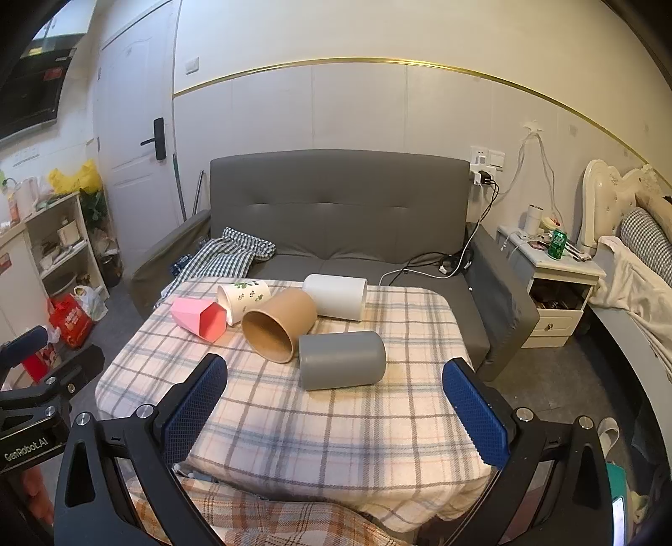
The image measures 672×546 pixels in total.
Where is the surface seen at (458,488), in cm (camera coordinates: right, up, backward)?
(13.2, -22.2, -18.8)

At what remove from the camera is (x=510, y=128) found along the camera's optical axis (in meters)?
0.807

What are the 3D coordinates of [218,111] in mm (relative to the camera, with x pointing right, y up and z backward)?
(-575, 834, -966)

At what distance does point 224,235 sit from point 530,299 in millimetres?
1214

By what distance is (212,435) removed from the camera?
0.243 meters

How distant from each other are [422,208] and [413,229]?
94mm

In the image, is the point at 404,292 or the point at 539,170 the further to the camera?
the point at 539,170

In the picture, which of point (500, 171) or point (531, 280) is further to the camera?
point (500, 171)

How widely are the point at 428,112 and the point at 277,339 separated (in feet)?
3.424

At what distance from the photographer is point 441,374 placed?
0.330m

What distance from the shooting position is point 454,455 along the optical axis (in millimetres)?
221

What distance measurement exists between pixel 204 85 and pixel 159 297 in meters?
1.048

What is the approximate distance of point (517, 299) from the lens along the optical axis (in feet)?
1.937

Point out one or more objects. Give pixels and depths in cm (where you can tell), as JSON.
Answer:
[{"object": "bedside cabinet", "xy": [550, 290], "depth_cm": 98.3}, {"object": "plaid blanket", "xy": [269, 516]}]

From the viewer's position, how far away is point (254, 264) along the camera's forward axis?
3.370 ft

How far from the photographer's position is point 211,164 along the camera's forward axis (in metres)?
1.030

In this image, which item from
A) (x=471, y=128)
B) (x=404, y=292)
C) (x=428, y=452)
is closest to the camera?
(x=428, y=452)

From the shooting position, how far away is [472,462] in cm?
20.8
